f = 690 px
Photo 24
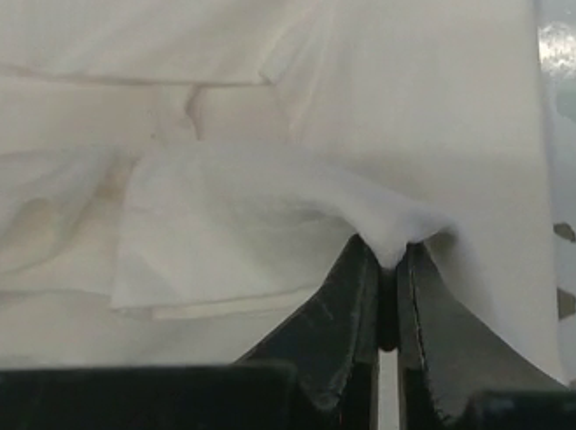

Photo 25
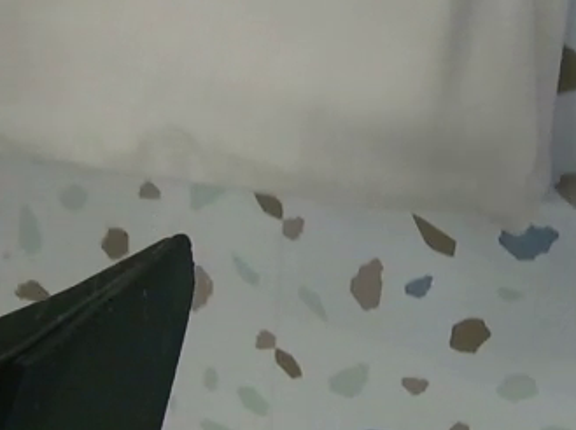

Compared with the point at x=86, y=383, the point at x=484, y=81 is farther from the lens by 9.5cm.
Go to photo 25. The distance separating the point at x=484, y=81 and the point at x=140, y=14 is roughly 12.3cm.
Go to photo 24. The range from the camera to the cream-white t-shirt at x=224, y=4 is 27.9cm.
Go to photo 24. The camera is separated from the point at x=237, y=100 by 28.9cm.
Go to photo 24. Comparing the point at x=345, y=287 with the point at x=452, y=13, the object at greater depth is the point at x=452, y=13.
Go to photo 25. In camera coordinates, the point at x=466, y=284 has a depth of 22.8cm.
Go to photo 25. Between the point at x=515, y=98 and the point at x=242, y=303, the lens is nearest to the point at x=515, y=98.
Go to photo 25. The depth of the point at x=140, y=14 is 24.7cm.
